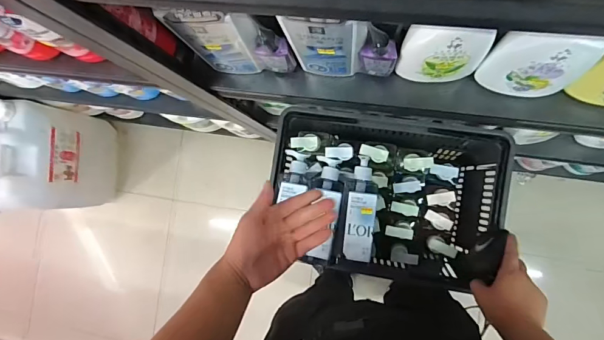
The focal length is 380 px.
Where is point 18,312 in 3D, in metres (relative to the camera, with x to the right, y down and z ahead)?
(-1.262, 0.634, 1.679)

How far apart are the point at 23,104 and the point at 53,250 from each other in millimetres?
834

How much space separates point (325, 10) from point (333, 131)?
57.4 centimetres

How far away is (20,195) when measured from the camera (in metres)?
1.207

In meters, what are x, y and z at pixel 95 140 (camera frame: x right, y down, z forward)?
(-0.807, -0.115, 1.476)

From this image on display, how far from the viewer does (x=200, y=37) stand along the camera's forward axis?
0.477 meters

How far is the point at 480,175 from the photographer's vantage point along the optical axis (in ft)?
2.714

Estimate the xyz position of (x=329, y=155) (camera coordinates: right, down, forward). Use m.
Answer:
(0.056, -0.030, 0.764)

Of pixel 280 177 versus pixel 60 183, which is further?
pixel 60 183

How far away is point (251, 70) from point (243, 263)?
0.961 feet

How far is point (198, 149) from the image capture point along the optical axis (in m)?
1.576

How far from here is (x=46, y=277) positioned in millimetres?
1722

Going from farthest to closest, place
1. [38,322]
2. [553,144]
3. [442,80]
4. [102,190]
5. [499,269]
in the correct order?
[38,322] → [102,190] → [553,144] → [499,269] → [442,80]

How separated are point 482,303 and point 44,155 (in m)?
1.339

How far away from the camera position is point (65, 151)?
1297mm

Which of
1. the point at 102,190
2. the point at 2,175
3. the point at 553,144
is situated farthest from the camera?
the point at 102,190

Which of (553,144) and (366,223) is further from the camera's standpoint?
(553,144)

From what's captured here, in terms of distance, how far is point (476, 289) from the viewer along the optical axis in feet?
2.115

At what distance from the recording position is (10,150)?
3.943 feet

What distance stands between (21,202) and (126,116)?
1.436ft

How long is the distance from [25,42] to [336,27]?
50.9 centimetres

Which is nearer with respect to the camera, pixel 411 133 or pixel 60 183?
pixel 411 133

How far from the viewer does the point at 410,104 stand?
58.4 centimetres
